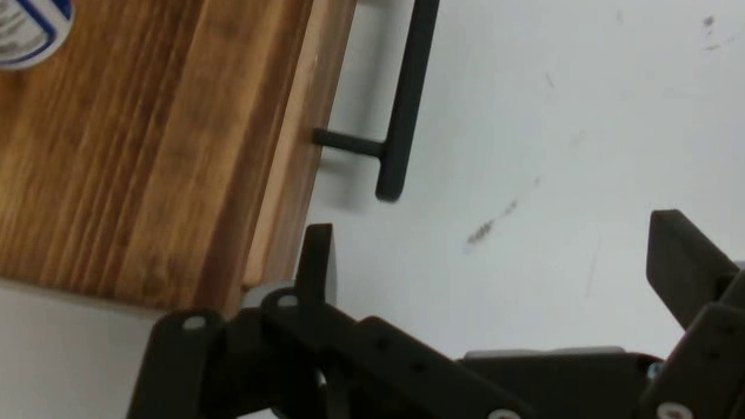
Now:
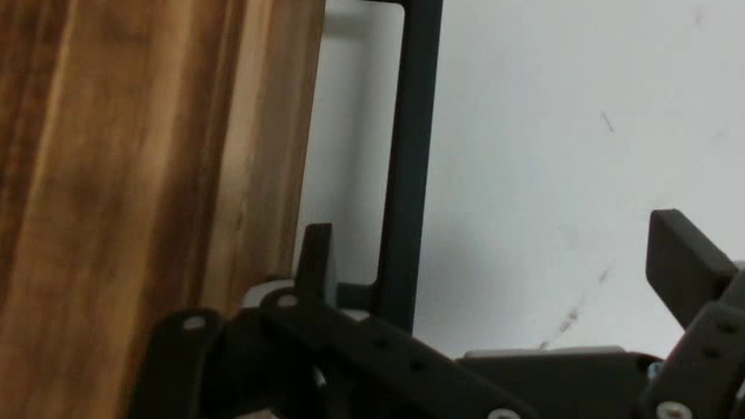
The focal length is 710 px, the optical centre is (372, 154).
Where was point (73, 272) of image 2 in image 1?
[219, 73]
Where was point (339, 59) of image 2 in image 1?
[366, 17]
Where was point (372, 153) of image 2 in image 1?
[383, 82]
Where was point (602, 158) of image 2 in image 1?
[542, 101]
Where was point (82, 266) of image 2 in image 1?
[225, 71]
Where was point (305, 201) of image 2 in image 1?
[334, 112]
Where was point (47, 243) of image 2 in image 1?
[204, 56]
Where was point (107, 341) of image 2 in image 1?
[237, 113]
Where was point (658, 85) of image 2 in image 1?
[585, 57]
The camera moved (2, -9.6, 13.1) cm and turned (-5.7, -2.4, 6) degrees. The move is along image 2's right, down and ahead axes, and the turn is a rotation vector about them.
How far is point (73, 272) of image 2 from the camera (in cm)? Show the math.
In image 1: (219, 73)
Lens distortion: small
Corrected for the turn = (219, 73) rotated by (5.7, 2.4, -6) degrees = (236, 17)
Shift in y = 17 - 272 = -255 px
Pixels from centre = 17 - 154 = -137 px
Depth = (focal length * move down - pixels from centre * move ahead) / shift = (710 * (-9.6) - (-137) * 13.1) / (-255) = (-6816 - (-1794.7)) / (-255) = -5021.3 / (-255) = 19.7 cm
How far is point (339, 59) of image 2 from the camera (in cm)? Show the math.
In image 1: (366, 17)
Lens distortion: small
Corrected for the turn = (366, 17) rotated by (5.7, 2.4, -6) degrees = (378, -58)
Shift in y = -58 - 59 = -117 px
Pixels from centre = -58 - 154 = -212 px
Depth = (focal length * move down - pixels from centre * move ahead) / shift = (710 * (-9.6) - (-212) * 13.1) / (-117) = (-6816 - (-2777.2)) / (-117) = -4038.8 / (-117) = 34.5 cm
